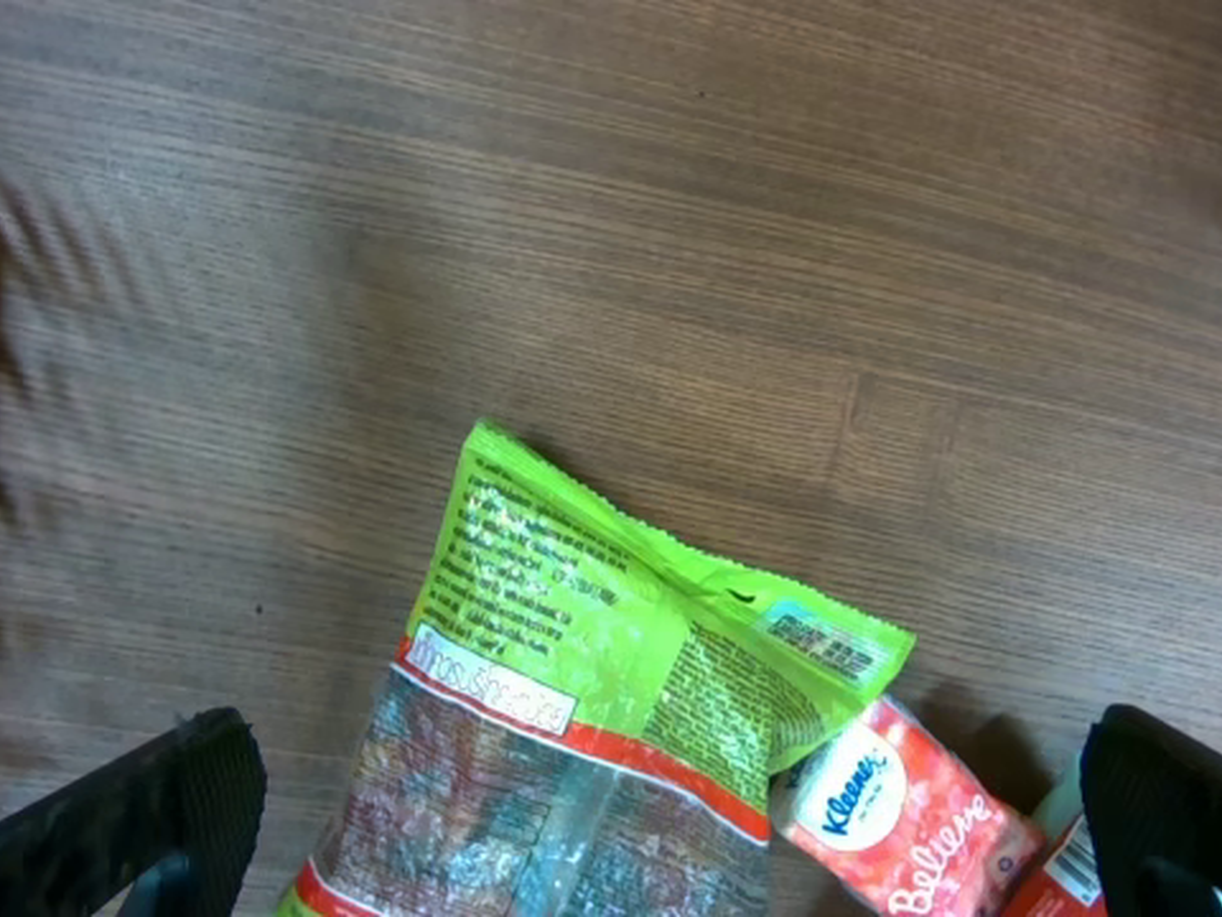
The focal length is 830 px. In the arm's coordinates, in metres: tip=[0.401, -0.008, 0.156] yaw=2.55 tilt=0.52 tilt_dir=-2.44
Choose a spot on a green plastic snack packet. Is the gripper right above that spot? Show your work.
Green plastic snack packet: at (599, 663)
Where the gripper would land: (600, 604)
Error right in the image ≈ 0.000 m
Error up in the image ≈ -0.016 m
Image right, in the arm's axes = (cos(yaw), sin(yaw)) = (cos(2.55), sin(2.55)) = (-0.830, 0.558)
Image up, in the arm's axes = (-sin(yaw), cos(yaw)) = (-0.558, -0.830)
Move = error right × image right + error up × image up = 0.000 × (-0.830, 0.558) + (-0.016) × (-0.558, -0.830) = (0.009, 0.013) m
Target = tip + move = (0.401, -0.008) + (0.009, 0.013) = (0.410, 0.005) m
Distance to move = √(0.009² + 0.013²) = 0.016 m
Lined up (within 0.02 m)? 0.016 < 0.02, so yes
